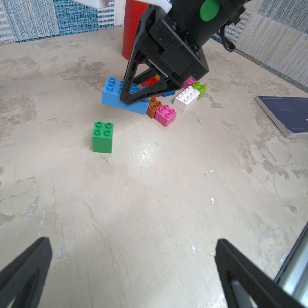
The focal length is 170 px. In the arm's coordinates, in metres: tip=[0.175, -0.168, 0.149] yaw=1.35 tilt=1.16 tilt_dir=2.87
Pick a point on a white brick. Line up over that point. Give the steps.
White brick: at (187, 98)
Going straight down, the gripper lands at: (122, 275)
Error right in the picture ≈ 0.129 m
Error up in the picture ≈ 0.304 m
Picture right, in the arm's axes = (cos(yaw), sin(yaw)) = (cos(1.35), sin(1.35)) = (0.219, 0.976)
Picture up, in the arm's axes = (-sin(yaw), cos(yaw)) = (-0.976, 0.219)
Move = error right × picture right + error up × picture up = 0.129 × (0.219, 0.976) + 0.304 × (-0.976, 0.219) = (-0.268, 0.192) m
New position = tip + move = (0.175, -0.168) + (-0.268, 0.192) = (-0.093, 0.024) m
Distance to move = √((-0.268)² + 0.192²) = 0.330 m
Lined up before moving (within 0.02 m)? 0.330 ≥ 0.02, so no
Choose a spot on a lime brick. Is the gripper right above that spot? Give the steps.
Lime brick: at (200, 89)
Going straight down, the gripper lands at: (122, 275)
Error right in the picture ≈ 0.166 m
Error up in the picture ≈ 0.337 m
Picture right, in the arm's axes = (cos(yaw), sin(yaw)) = (cos(1.35), sin(1.35)) = (0.219, 0.976)
Picture up, in the arm's axes = (-sin(yaw), cos(yaw)) = (-0.976, 0.219)
Move = error right × picture right + error up × picture up = 0.166 × (0.219, 0.976) + 0.337 × (-0.976, 0.219) = (-0.293, 0.236) m
New position = tip + move = (0.175, -0.168) + (-0.293, 0.236) = (-0.118, 0.068) m
Distance to move = √((-0.293)² + 0.236²) = 0.376 m
Lined up (within 0.02 m)? 0.376 ≥ 0.02, so no
